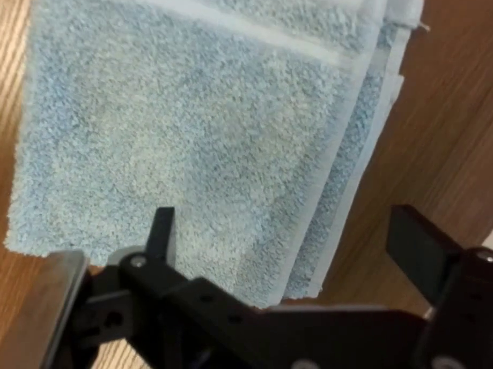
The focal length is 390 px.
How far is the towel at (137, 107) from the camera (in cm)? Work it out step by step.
True size ≈ 16.1 cm
Edges: (25, 82), (336, 152)
Size in pixels = sqrt((336 - 25)^2 + (152 - 82)^2) = 319 px
Distance = focal length * true size / size in pixels = 390 * 16.1 / 319 = 19.7 cm
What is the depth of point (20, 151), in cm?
20.1
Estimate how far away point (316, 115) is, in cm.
20.4
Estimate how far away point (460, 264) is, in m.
0.107
